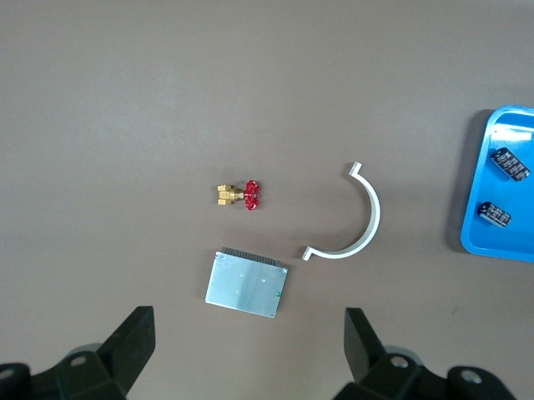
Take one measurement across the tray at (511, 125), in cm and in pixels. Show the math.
Physical size ≈ 26.0 cm
Edge pixels: (497, 109), (497, 257)
Apparent size = 257 − 109 = 148 px
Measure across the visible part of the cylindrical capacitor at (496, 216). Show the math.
Physical size ≈ 5.6 cm
Edge pixels: (479, 206), (508, 223)
Apparent size = √((508 − 479)² + (223 − 206)²) = 34 px
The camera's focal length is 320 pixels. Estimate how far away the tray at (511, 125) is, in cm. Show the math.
Distance from the camera = focal length × physical size / apparent size = 320 × 26.0 / 148 = 56.2 cm
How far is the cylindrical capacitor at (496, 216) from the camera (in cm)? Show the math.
Distance from the camera = focal length × physical size / apparent size = 320 × 5.6 / 34 = 52.7 cm
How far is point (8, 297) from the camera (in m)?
0.618
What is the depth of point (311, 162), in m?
0.582
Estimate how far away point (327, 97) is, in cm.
56.6
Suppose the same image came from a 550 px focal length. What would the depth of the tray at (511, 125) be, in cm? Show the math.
Distance from the camera = focal length × physical size / apparent size = 550 × 26.0 / 148 = 96.6 cm
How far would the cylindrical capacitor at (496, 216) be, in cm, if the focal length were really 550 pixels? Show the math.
Distance from the camera = focal length × physical size / apparent size = 550 × 5.6 / 34 = 90.6 cm
